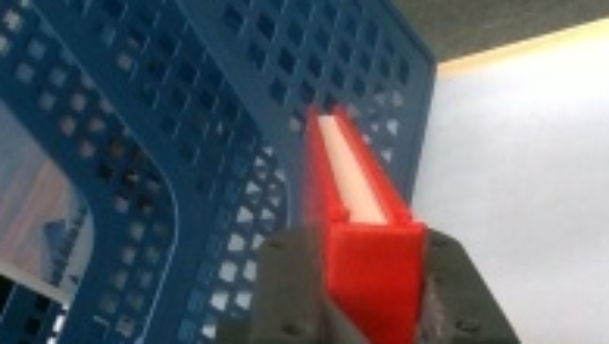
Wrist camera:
Question: Depth to the surface at (82, 204), please.
Answer: 42.5 centimeters

Question: So how far away from us is the surface at (73, 4) in this picture?
Answer: 34.8 centimeters

Question: How distant is the surface at (201, 276) from the surface at (170, 161)?
Answer: 6.6 centimeters

Question: Please give distance of the surface at (301, 7) from the surface at (73, 4).
Answer: 11.5 centimeters

Question: From this vantage point, how far off is the surface at (201, 276)?
Answer: 37.7 centimeters

Question: Camera-to-surface at (488, 326) range?
Answer: 7.8 centimeters

